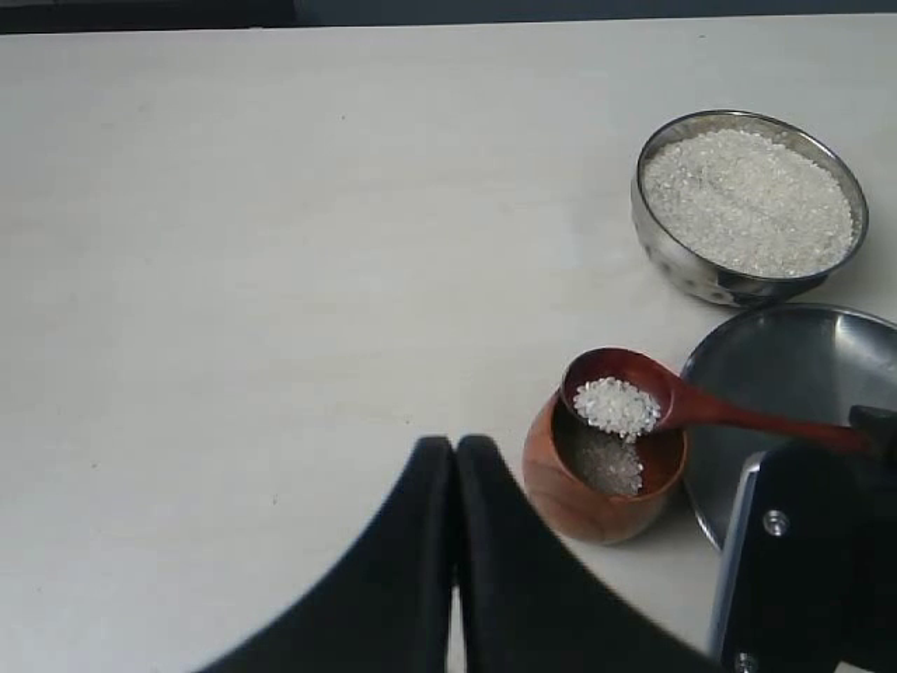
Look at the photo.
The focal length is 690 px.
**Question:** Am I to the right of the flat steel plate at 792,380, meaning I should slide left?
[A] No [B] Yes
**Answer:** A

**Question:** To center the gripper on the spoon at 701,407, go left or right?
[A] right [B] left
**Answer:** A

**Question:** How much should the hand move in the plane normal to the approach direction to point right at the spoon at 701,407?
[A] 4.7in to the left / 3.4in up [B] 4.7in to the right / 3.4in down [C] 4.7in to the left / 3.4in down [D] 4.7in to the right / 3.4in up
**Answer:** B

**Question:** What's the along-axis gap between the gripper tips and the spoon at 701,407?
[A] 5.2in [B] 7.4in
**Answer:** B

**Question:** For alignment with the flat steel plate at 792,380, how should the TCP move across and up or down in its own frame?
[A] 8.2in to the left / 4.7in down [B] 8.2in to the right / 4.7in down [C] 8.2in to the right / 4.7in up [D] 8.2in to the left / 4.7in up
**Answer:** B

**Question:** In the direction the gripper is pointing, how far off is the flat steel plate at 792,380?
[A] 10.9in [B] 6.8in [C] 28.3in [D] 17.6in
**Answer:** A

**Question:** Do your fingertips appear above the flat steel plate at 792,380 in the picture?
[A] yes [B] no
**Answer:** B

